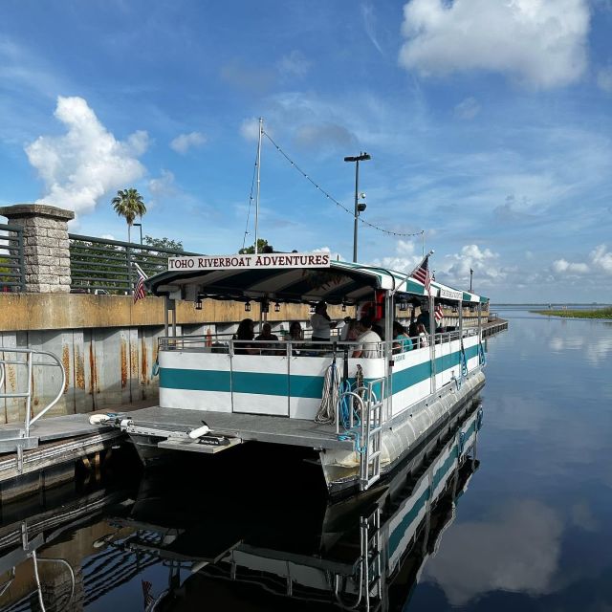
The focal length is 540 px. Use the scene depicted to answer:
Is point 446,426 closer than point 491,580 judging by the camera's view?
No

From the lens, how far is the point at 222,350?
11.5 metres

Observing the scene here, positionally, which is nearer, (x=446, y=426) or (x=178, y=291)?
(x=178, y=291)

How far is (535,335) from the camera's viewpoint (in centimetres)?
6334

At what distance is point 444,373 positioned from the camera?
14000 mm

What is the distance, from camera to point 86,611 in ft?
20.6

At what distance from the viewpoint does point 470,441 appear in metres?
14.3

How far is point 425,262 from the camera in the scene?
31.4 ft

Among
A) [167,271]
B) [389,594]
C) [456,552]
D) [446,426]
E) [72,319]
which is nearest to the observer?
[389,594]

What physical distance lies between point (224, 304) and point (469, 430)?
27.5ft

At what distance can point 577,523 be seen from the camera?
8977mm

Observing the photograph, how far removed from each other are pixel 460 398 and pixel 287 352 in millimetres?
8922

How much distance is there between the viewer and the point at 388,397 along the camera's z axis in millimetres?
9391

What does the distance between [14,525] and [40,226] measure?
6.43 m

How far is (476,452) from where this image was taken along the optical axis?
13.4 metres

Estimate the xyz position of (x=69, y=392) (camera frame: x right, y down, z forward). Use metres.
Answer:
(-5.34, 1.95, 12.16)

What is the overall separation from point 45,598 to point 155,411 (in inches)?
157

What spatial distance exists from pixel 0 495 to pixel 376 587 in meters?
6.00

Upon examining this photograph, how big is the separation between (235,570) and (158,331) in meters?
9.16

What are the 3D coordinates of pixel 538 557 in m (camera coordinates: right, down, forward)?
(3.36, 3.62, 7.78)

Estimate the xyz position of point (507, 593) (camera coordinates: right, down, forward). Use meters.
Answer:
(2.54, 3.62, 6.80)

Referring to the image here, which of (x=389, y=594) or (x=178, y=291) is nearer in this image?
(x=389, y=594)

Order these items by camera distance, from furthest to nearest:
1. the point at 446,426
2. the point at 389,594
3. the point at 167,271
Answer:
the point at 446,426 > the point at 167,271 > the point at 389,594
